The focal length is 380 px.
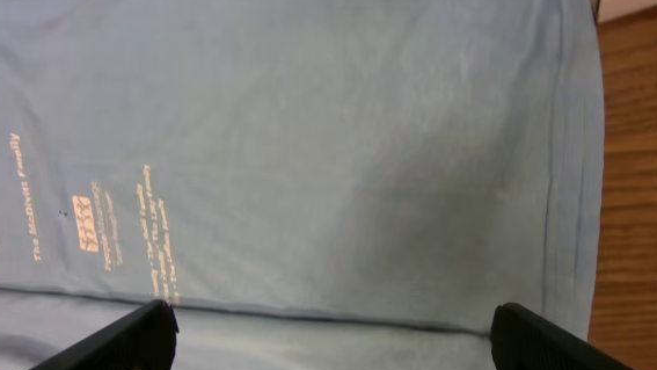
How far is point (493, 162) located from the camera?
195 mm

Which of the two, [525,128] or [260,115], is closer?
[525,128]

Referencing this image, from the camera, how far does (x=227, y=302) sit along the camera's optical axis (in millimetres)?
257

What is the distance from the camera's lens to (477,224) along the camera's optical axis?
0.664ft

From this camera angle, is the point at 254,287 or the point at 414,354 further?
the point at 254,287

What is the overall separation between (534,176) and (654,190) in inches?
2.07

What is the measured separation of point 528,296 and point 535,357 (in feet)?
0.47

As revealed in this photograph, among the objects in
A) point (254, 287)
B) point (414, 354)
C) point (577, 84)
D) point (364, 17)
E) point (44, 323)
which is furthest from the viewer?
point (44, 323)

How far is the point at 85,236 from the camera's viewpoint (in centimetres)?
28.5

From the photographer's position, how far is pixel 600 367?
6.1 cm

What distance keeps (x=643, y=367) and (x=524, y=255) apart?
0.08 m

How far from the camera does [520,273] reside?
20.0cm

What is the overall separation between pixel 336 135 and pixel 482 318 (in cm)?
13.2

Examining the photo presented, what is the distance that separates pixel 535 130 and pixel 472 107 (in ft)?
0.11

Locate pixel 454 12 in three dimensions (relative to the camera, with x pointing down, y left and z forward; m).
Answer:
(-0.088, -0.064, 0.189)

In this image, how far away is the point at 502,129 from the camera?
19.1 centimetres

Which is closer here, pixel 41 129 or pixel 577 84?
pixel 577 84

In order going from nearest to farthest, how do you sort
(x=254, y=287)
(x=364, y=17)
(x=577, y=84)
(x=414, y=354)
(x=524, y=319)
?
(x=524, y=319), (x=577, y=84), (x=364, y=17), (x=414, y=354), (x=254, y=287)

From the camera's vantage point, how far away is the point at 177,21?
9.21 inches

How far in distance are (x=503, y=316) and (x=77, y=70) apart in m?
0.30

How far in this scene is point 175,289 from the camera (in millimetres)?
268

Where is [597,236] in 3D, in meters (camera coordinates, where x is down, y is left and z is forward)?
(0.026, -0.136, 0.187)

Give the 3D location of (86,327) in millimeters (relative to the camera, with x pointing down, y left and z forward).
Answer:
(114, 194, 301)
